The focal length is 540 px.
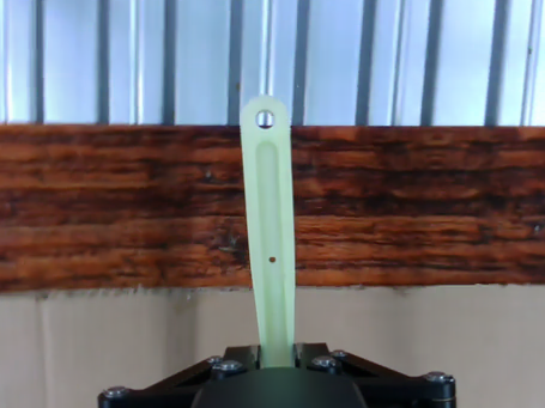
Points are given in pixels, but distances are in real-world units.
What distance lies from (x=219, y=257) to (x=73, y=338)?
0.11 m

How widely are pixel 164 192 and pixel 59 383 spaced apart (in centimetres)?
14.3

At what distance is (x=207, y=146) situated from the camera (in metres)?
0.34

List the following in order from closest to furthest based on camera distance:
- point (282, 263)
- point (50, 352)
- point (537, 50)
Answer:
point (282, 263)
point (537, 50)
point (50, 352)

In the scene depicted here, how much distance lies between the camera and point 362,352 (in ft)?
1.14

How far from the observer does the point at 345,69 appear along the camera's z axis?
12.98 inches

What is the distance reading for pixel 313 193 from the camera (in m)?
0.34

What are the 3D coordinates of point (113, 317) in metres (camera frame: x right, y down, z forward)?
(-0.102, 0.073, 0.347)

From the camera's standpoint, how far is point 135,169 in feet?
1.10

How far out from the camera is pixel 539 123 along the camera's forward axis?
1.087 feet

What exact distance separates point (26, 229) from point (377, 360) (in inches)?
9.34

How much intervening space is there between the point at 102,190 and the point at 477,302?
0.25 meters

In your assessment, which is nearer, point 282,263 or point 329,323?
point 282,263

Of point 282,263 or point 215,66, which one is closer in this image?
point 282,263

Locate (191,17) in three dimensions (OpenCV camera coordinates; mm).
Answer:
(-49, -111, 327)

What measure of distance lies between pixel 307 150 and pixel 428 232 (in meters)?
0.09

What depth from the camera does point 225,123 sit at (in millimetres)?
334

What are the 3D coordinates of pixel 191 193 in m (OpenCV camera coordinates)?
(-0.051, -0.007, 0.338)

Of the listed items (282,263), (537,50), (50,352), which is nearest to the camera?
(282,263)

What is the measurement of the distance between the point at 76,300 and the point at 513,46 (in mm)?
313

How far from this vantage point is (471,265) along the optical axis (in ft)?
1.12

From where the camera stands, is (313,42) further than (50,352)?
No

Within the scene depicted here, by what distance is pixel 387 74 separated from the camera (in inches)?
12.98
